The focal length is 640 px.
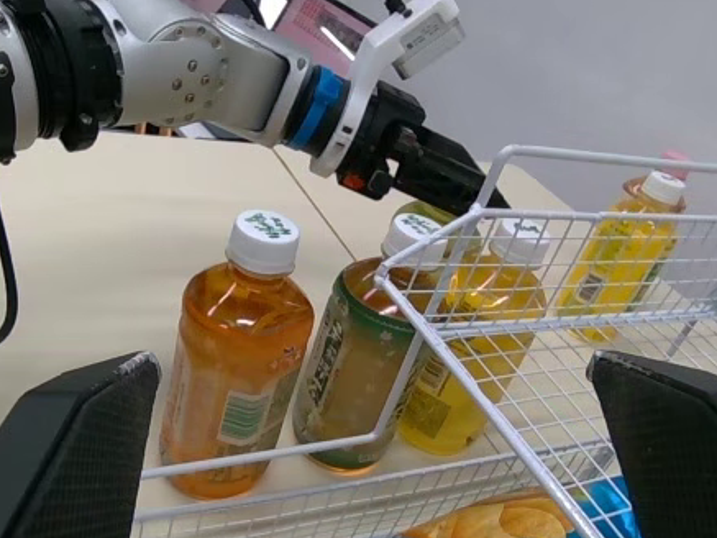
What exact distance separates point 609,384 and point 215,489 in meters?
0.259

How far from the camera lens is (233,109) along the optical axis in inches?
13.26

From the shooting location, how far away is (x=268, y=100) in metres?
0.342

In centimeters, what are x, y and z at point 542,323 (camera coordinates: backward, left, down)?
(-27.8, -7.9, 2.4)

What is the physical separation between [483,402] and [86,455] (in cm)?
12.9

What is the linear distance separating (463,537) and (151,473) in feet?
0.407

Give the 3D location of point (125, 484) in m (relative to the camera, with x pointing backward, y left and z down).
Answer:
(-0.083, 0.031, 0.029)

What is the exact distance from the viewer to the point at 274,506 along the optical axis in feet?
1.074

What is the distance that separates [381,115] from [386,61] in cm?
2.8

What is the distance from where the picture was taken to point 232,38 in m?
0.316

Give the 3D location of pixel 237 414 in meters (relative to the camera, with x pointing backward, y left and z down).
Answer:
(-0.291, 0.056, 0.067)

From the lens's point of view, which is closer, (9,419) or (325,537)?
(9,419)

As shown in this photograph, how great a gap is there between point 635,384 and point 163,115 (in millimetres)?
270

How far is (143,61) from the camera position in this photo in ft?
0.933

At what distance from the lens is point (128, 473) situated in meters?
0.084

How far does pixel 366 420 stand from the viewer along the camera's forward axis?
33.9cm

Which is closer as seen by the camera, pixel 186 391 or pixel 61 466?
pixel 61 466

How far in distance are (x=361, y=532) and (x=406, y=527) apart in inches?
0.96

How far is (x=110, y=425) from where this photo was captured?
0.078 meters

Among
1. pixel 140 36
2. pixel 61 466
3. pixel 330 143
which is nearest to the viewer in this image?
pixel 61 466

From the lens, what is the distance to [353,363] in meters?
0.324

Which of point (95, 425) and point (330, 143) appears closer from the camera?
point (95, 425)

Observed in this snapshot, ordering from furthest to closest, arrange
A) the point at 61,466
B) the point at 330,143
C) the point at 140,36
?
the point at 330,143 > the point at 140,36 > the point at 61,466
